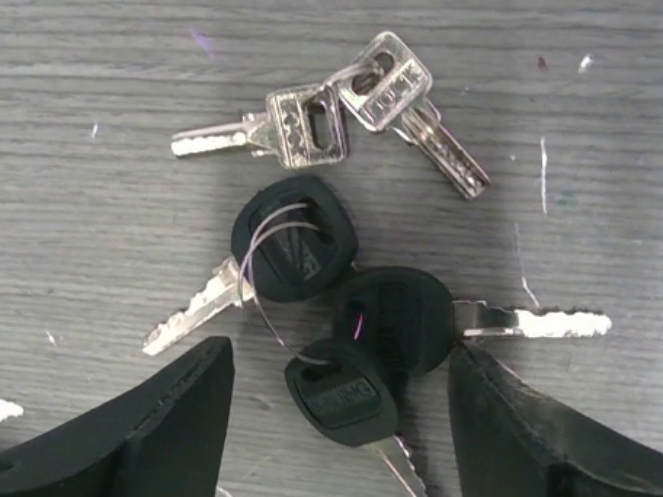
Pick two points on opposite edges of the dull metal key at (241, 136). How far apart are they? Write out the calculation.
Physical size ≈ 4.2 cm
Edge pixels: (171, 147), (345, 120)
Apparent size = √((345 - 171)² + (147 - 120)²) = 176 px
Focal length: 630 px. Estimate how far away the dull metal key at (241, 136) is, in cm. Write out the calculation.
Distance from the camera = focal length × physical size / apparent size = 630 × 4.2 / 176 = 15.0 cm
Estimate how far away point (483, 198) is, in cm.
14.2
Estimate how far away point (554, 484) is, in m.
0.073
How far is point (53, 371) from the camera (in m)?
0.166
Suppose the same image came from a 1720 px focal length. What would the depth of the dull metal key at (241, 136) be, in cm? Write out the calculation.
Distance from the camera = focal length × physical size / apparent size = 1720 × 4.2 / 176 = 41.0 cm
